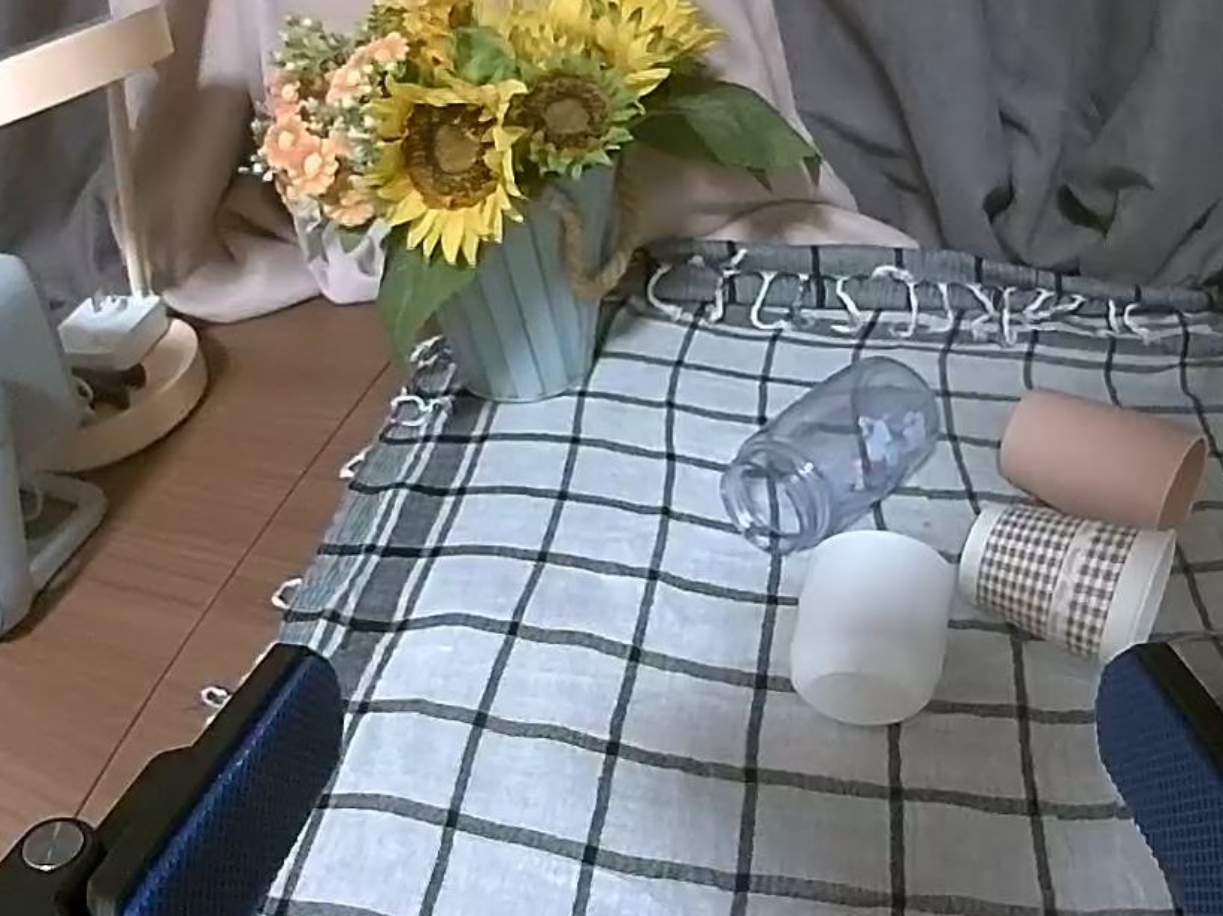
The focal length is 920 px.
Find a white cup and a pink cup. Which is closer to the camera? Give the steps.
White cup: pixel (869, 628), depth ≈ 35.6 cm
Pink cup: pixel (1101, 456), depth ≈ 45.1 cm
Compare the depths: 35.6 < 45.1
Closer to the camera: white cup
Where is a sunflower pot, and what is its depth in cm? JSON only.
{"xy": [530, 304], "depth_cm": 54.3}
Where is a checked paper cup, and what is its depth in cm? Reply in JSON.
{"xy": [1063, 576], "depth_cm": 38.3}
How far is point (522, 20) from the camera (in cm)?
45.3
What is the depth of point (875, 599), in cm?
36.3
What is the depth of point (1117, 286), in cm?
64.3
